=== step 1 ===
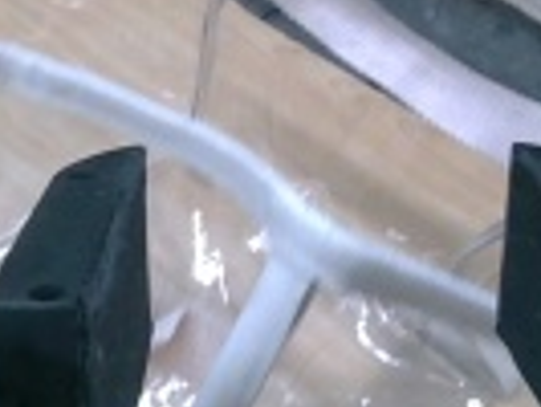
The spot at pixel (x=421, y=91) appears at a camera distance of 317 millimeters.
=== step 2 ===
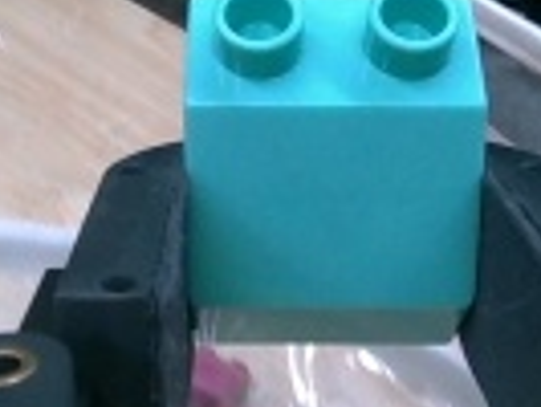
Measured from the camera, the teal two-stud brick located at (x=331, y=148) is 95 millimeters away.
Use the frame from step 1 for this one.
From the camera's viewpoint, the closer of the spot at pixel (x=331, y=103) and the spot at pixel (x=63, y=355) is the spot at pixel (x=63, y=355).
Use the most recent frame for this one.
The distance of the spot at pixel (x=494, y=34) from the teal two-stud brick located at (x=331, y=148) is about 189 millimeters.
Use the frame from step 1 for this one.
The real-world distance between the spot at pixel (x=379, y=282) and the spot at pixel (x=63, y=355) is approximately 99 millimeters.
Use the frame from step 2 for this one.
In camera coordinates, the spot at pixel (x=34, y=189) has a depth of 462 millimeters.
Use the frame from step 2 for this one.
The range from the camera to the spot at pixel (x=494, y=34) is 268 millimeters.
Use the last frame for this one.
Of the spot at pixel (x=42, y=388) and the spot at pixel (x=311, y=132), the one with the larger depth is the spot at pixel (x=311, y=132).
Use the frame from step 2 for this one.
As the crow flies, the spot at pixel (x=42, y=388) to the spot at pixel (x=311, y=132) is 42 millimeters.
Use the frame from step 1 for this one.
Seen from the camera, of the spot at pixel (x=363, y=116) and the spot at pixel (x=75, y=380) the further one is the spot at pixel (x=363, y=116).
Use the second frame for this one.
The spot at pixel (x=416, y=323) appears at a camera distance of 102 millimeters.
